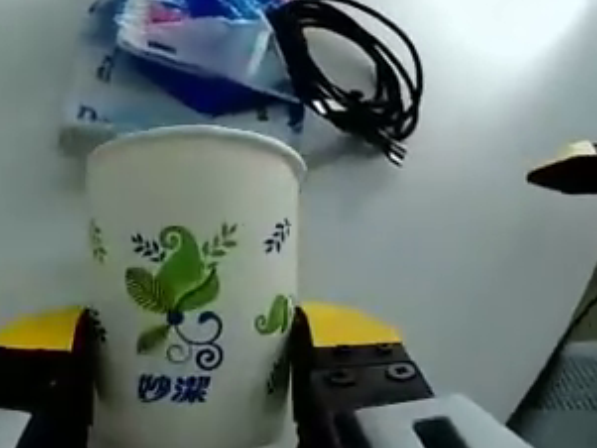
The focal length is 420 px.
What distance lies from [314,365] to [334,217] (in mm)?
116

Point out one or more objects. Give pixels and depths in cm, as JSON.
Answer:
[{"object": "white table", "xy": [478, 32], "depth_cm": 38.2}, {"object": "paper cup", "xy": [193, 274], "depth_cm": 9.1}]

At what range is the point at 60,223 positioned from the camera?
147 mm

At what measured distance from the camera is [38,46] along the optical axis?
0.578 feet

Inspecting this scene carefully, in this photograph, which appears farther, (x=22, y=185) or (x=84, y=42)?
(x=84, y=42)

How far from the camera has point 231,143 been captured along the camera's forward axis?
0.099 metres

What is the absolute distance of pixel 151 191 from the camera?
0.092 meters

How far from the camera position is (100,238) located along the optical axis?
3.73 inches

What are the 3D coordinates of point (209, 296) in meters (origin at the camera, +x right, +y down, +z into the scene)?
(-0.019, 0.016, 0.091)

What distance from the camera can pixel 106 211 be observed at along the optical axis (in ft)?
0.308

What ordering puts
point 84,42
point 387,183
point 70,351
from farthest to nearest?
point 387,183, point 84,42, point 70,351

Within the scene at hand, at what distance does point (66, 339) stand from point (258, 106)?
147 mm

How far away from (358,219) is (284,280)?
107 mm

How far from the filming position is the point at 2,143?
148mm

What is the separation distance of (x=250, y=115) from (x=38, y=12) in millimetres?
143

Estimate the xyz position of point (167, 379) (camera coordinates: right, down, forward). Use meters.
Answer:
(-0.027, 0.037, 0.089)

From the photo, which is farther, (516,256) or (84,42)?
(516,256)

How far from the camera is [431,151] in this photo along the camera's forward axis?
0.831 ft
